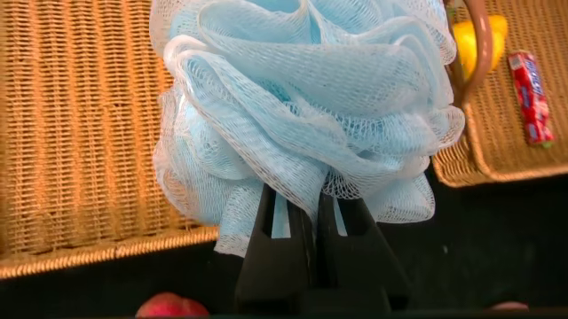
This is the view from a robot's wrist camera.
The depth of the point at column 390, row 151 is 10 centimetres.
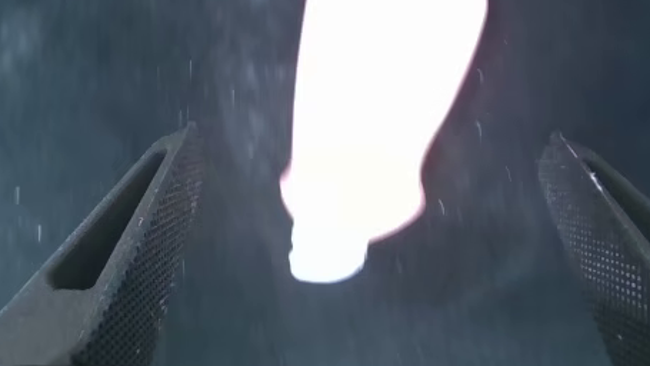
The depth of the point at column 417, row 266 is 19 centimetres.
